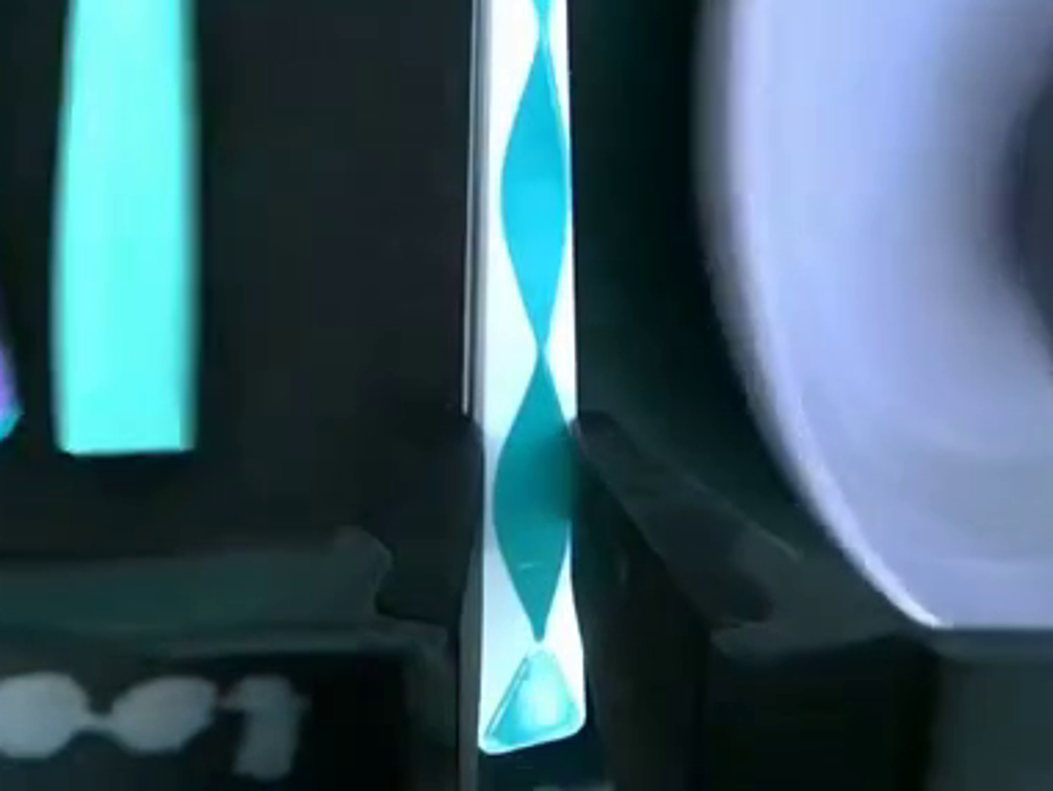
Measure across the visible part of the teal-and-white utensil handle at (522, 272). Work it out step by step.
Physical size ≈ 1.3 cm
Endpoints: (473, 274), (573, 271)
Size in the image = sqrt((573 - 473)^2 + (274 - 271)^2) = 100 px
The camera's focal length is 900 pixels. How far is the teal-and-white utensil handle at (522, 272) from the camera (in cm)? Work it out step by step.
Depth = focal length * physical size / size in the image = 900 * 1.3 / 100 = 11.7 cm
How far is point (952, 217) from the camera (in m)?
0.214
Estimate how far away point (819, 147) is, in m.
0.196
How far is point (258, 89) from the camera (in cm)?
14.8
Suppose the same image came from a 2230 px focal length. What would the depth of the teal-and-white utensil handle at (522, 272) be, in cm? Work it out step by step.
Depth = focal length * physical size / size in the image = 2230 * 1.3 / 100 = 29.0 cm
